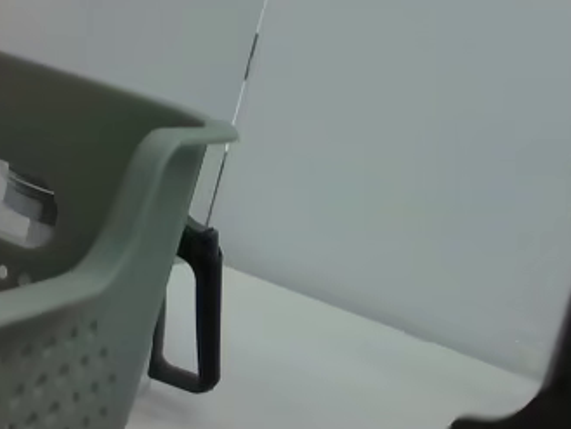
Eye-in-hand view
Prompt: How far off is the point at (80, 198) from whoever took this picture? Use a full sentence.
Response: The image puts the point at (80, 198) at a depth of 35.7 cm.

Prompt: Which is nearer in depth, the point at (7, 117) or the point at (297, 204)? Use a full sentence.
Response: For the point at (7, 117) versus the point at (297, 204), closer to the camera is the point at (7, 117).

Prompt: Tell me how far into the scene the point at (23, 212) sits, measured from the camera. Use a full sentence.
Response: Seen from the camera, the point at (23, 212) lies at a depth of 55.1 cm.

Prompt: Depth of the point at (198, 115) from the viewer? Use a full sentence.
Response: The range from the camera to the point at (198, 115) is 33.2 cm.

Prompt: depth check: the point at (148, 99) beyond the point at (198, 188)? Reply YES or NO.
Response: NO.

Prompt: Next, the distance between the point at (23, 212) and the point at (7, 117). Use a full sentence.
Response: A straight line from the point at (23, 212) to the point at (7, 117) would be 19.0 cm long.

